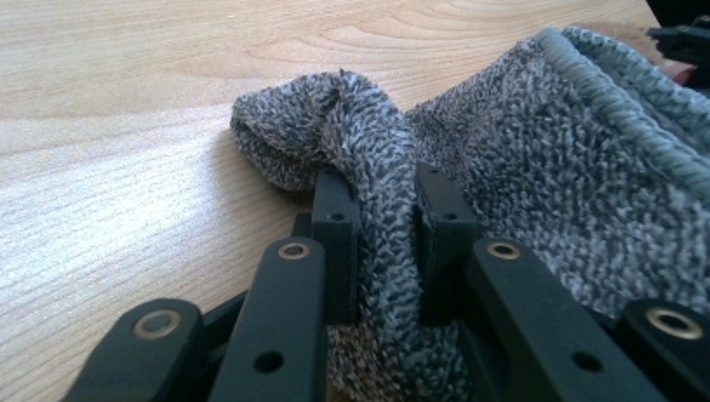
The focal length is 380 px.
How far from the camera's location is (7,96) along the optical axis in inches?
4.57

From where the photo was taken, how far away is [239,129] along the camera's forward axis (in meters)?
0.138

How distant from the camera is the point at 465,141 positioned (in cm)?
12.6

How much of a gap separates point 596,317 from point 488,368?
0.86 inches

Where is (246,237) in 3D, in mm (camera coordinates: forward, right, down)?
(139, -40, 13)

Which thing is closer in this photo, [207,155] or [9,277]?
[9,277]

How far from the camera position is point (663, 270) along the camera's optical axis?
0.256 ft

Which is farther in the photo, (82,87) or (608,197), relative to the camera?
(82,87)

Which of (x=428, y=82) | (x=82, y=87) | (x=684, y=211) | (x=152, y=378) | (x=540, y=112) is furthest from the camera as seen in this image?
(x=428, y=82)

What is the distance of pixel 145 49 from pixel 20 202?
0.222 feet

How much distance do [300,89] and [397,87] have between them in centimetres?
9.8

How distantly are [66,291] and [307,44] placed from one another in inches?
5.33

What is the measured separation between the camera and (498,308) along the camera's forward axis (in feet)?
0.209

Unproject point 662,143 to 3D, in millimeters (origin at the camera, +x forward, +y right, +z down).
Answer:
(82, 67, -13)

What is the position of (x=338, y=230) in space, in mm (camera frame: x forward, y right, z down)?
(82, -4, 6)

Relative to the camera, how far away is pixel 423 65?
0.212 meters

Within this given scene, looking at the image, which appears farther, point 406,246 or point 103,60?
point 103,60

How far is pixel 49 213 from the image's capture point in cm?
11.3

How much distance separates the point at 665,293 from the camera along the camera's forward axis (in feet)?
0.253

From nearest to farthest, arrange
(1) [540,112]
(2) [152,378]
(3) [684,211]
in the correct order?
(2) [152,378], (3) [684,211], (1) [540,112]

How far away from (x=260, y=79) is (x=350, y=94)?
75 mm

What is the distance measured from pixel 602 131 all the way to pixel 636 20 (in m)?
0.400

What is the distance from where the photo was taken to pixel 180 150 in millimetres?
136
